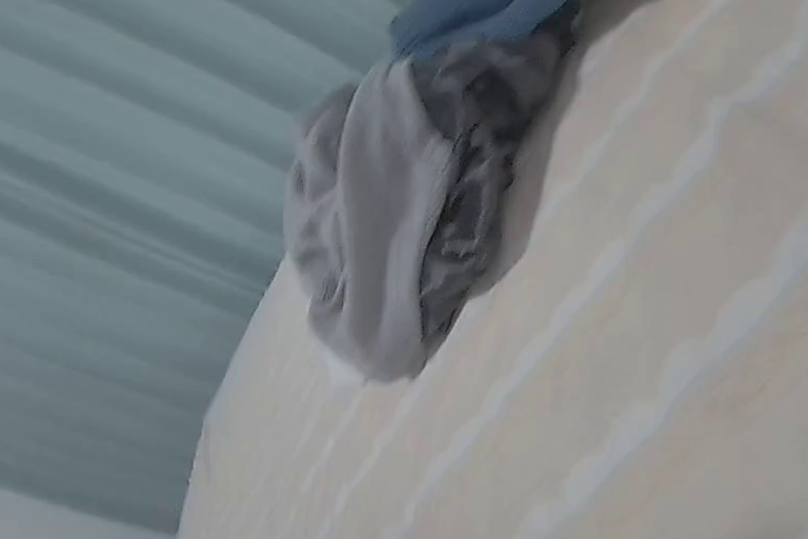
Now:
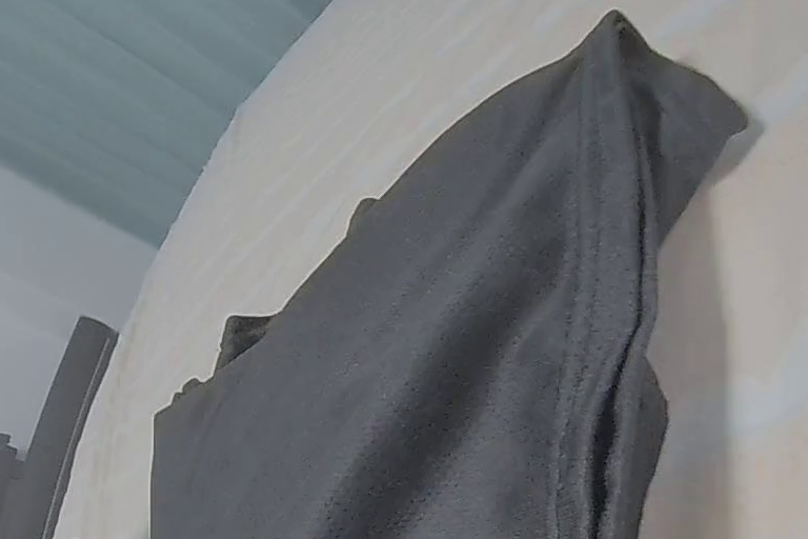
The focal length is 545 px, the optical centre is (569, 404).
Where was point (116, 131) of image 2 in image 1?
[104, 445]
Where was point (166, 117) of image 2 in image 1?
[146, 425]
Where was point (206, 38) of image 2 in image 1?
[160, 353]
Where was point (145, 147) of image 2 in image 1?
[134, 453]
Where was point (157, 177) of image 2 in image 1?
[152, 476]
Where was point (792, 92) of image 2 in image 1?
out of view
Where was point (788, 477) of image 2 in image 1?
out of view
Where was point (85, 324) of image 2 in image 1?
out of view
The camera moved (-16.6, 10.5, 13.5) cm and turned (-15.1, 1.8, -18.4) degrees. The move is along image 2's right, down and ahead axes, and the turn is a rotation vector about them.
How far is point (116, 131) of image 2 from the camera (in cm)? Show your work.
Match in image 1: (104, 445)
Lens distortion: too large to triangulate
Depth by eye: about 155.4 cm
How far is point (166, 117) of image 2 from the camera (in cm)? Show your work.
Match in image 1: (146, 425)
Lens distortion: too large to triangulate
Depth by eye: about 156.3 cm
